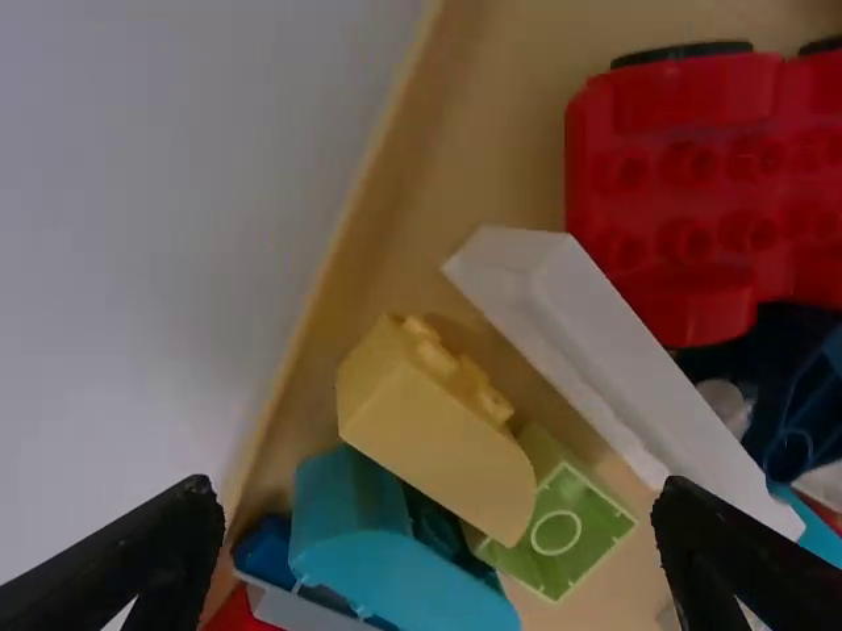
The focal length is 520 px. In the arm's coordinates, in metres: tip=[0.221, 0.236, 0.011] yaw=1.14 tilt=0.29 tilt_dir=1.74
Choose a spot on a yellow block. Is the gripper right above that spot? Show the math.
Yellow block: pixel (434, 434)
Where the gripper would land: (424, 479)
Error right in the image ≈ 0.002 m
Error up in the image ≈ 0.010 m
Image right, in the arm's axes = (cos(yaw), sin(yaw)) = (cos(1.14), sin(1.14)) = (0.418, 0.909)
Image up, in the arm's axes = (-sin(yaw), cos(yaw)) = (-0.909, 0.418)
Move = error right × image right + error up × image up = 0.002 × (0.418, 0.909) + 0.010 × (-0.909, 0.418) = (-0.008, 0.006) m
Target = tip + move = (0.221, 0.236) + (-0.008, 0.006) = (0.213, 0.242) m
Length of the move = √((-0.008)² + 0.006²) = 0.010 m
Lined up (within 0.02 m)? 0.010 < 0.02, so yes
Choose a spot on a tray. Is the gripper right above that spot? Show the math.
Tray: pixel (501, 146)
Where the gripper would land: (424, 479)
Error right in the image ≈ 0.024 m
Error up in the image ≈ 0.064 m
Image right, in the arm's axes = (cos(yaw), sin(yaw)) = (cos(1.14), sin(1.14)) = (0.418, 0.909)
Image up, in the arm's axes = (-sin(yaw), cos(yaw)) = (-0.909, 0.418)
Move = error right × image right + error up × image up = 0.024 × (0.418, 0.909) + 0.064 × (-0.909, 0.418) = (-0.048, 0.049) m
Target = tip + move = (0.221, 0.236) + (-0.048, 0.049) = (0.173, 0.285) m
Length of the move = √((-0.048)² + 0.049²) = 0.069 m
Lined up (within 0.02 m)? 0.069 ≥ 0.02, so no
